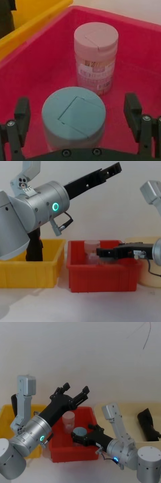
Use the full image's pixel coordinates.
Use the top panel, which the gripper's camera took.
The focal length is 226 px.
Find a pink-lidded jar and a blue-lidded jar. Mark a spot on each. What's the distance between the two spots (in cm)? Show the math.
Pink-lidded jar: at (96, 57), depth: about 23.8 cm
Blue-lidded jar: at (74, 117), depth: about 16.7 cm
Gap across the image: about 5.0 cm
Depth gap = 23.8 - 16.7 = 7.1 cm
Distance = sqrt(gap across the image^2 + depth gap^2) = sqrt(5.0^2 + 7.1^2) = 8.7 cm
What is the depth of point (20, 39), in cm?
28.8
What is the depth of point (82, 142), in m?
0.156
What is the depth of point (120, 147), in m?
0.232
